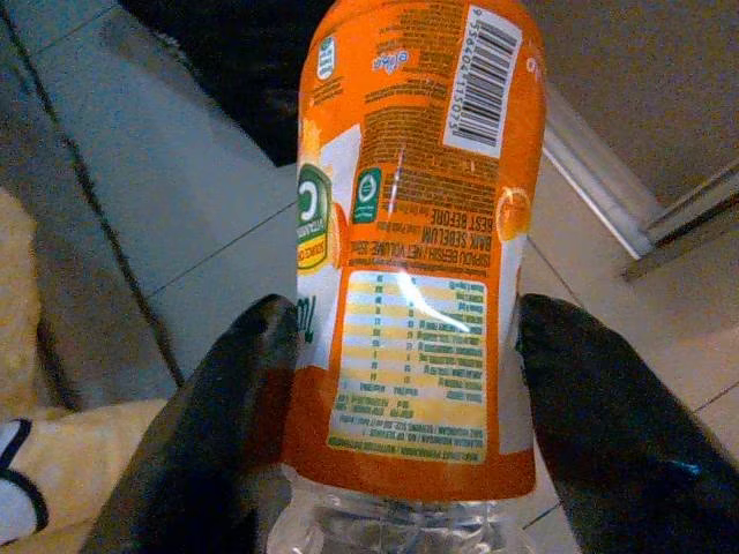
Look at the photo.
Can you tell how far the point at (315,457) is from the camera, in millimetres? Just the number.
84
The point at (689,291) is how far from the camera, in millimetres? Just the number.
601
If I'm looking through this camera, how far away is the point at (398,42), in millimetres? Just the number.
93
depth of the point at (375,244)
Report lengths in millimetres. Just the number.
88
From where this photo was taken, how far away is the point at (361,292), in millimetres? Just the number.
87
